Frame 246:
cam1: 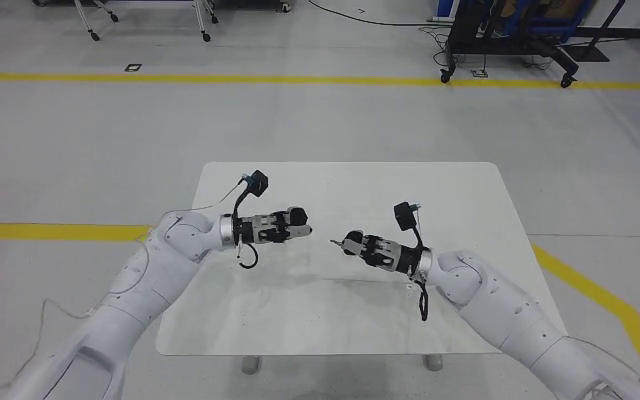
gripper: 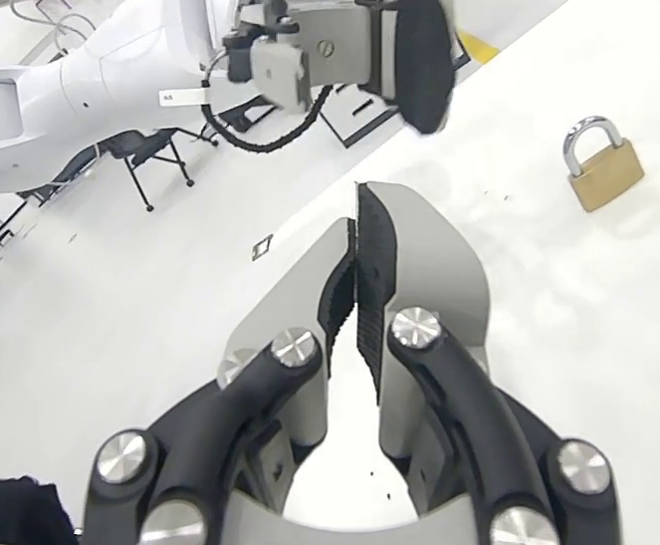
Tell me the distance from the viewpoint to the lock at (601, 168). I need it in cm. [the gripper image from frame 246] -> about 29.5 centimetres
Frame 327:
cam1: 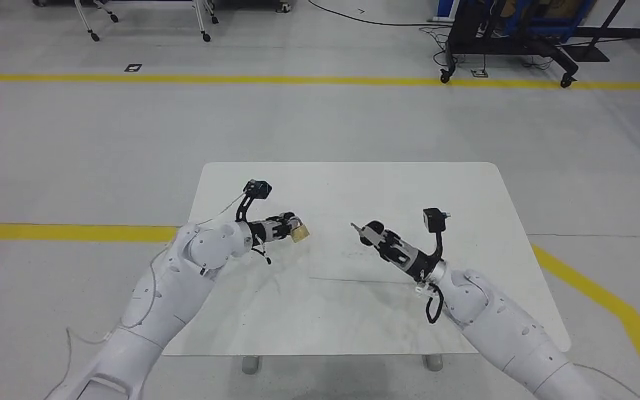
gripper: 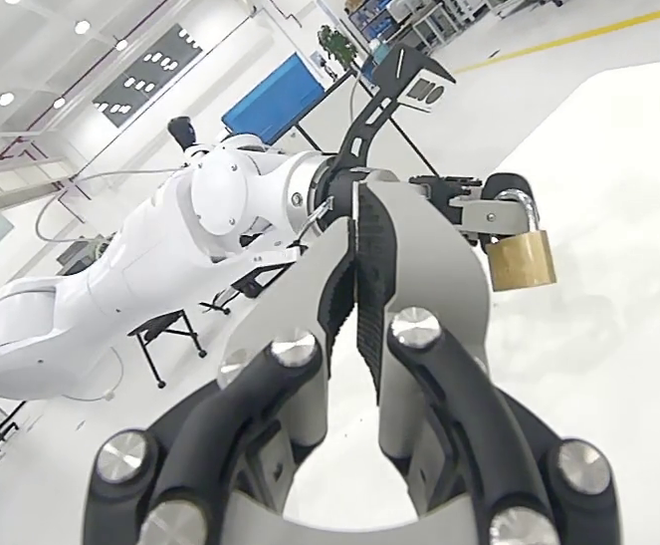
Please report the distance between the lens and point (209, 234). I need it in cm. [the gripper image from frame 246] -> about 288.8 centimetres
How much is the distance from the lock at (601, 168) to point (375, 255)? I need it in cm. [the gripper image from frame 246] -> about 25.3 centimetres
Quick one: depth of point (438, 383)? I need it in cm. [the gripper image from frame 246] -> about 8.1 centimetres
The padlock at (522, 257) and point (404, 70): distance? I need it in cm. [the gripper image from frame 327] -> about 15.2 centimetres
